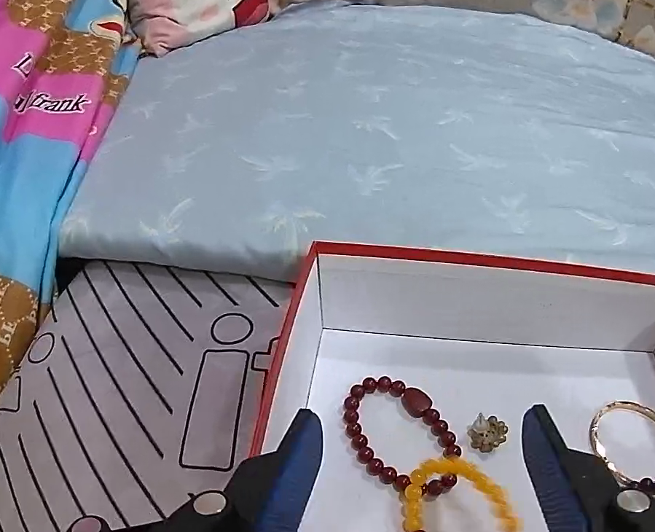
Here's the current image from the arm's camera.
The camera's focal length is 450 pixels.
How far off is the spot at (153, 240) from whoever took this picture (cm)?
Maybe 28.8 centimeters.

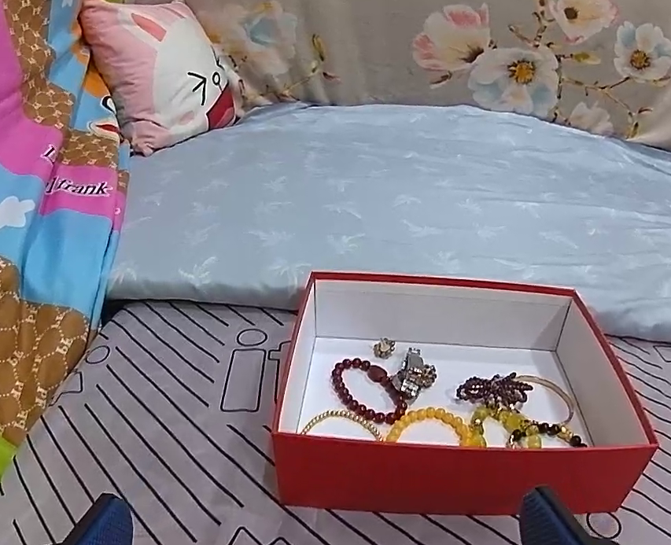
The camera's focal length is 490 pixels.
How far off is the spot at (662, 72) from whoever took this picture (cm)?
Maybe 92.1 centimeters.

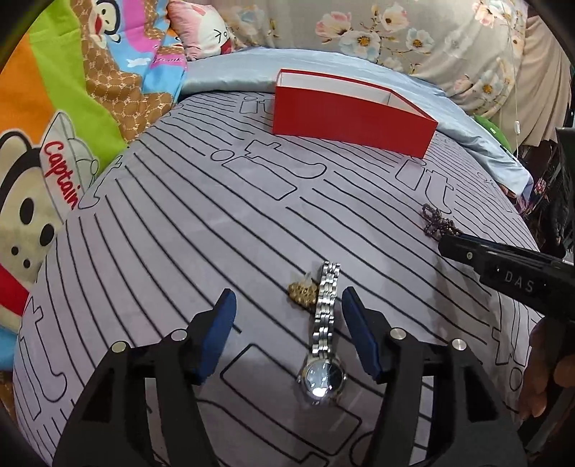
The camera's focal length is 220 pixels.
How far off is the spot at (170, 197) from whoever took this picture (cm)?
Maybe 17.2 centimeters.

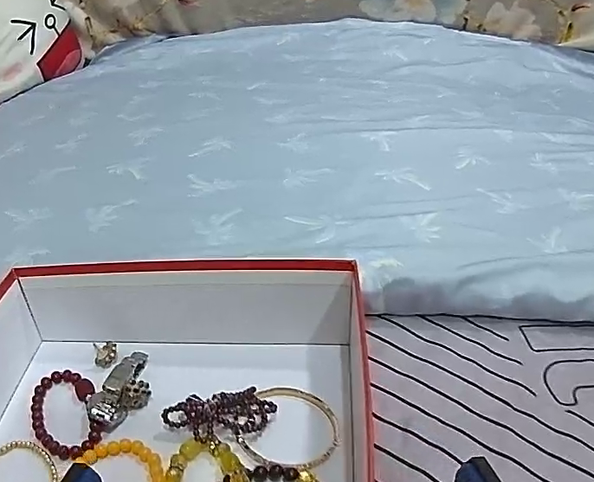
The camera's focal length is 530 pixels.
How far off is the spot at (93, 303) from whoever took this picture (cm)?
Maybe 33.5 centimeters.

